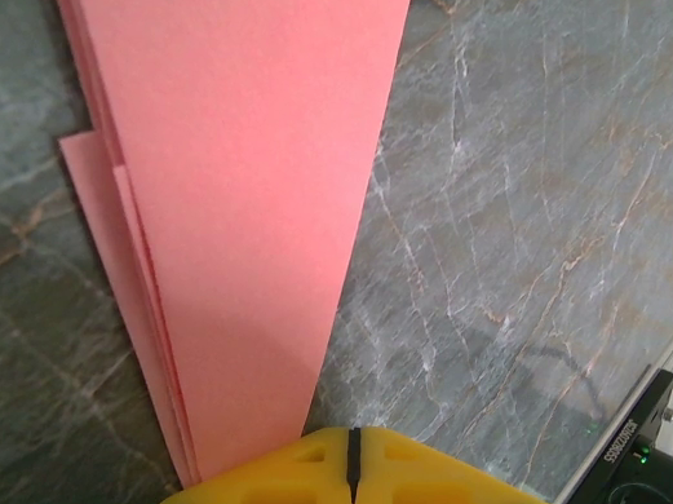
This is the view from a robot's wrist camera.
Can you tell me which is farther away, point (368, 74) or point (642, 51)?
point (642, 51)

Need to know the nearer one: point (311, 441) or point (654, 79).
point (311, 441)

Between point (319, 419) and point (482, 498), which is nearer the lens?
point (482, 498)

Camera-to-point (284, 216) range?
2.6 inches

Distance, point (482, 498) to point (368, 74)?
2.3 inches

